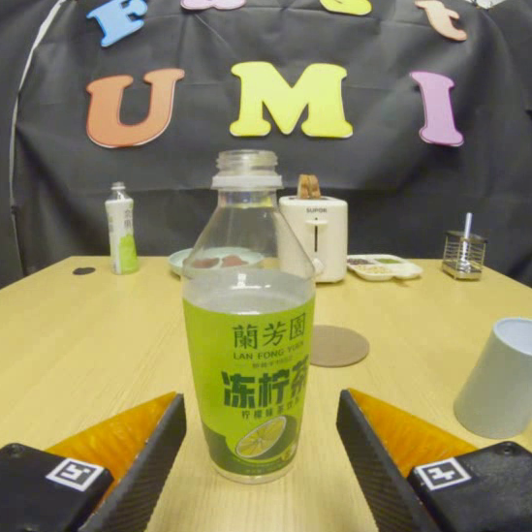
**Question:** For someone facing the lens head-on, which arm, left or right, could reach the cup without crossing their body?
**Answer:** Left.

**Question:** In image coordinates where x increases rightward, what sign, positive or negative, does the horizontal displacement from the bottle at pixel (250, 270) to the cup have?
**Answer:** Positive.

